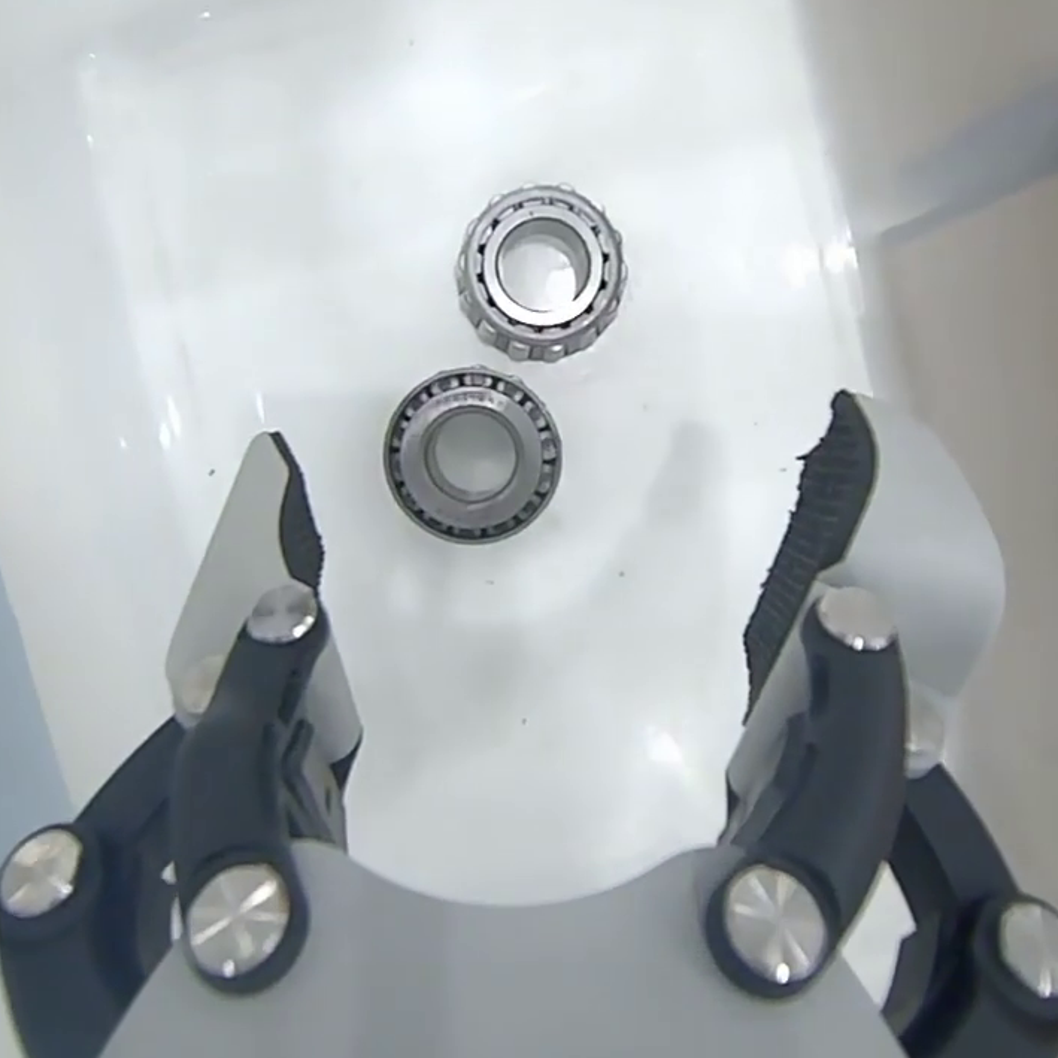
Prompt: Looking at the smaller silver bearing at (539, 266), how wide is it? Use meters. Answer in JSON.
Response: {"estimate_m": 0.036}

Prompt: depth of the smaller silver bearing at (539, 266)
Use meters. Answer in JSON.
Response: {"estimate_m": 0.156}

